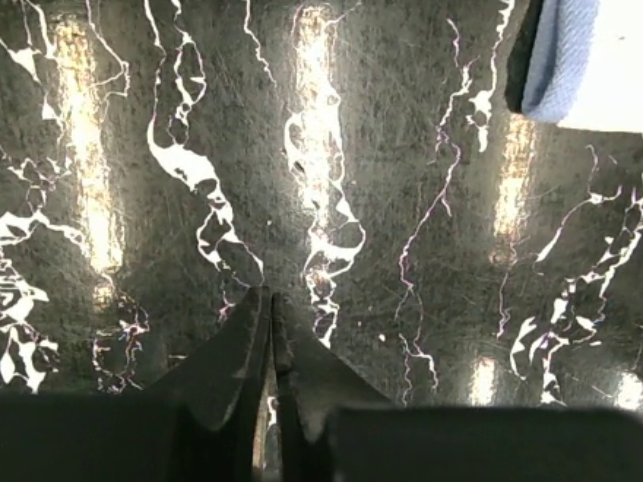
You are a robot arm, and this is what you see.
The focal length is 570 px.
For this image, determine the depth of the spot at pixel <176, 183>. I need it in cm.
23.1 centimetres.
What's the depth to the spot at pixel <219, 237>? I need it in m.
0.245 metres.
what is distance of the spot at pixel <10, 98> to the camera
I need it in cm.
20.4 centimetres.
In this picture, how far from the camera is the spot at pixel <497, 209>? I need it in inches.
10.6 inches.
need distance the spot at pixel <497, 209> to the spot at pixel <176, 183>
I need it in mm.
146 millimetres.
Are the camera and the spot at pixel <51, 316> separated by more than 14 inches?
No.
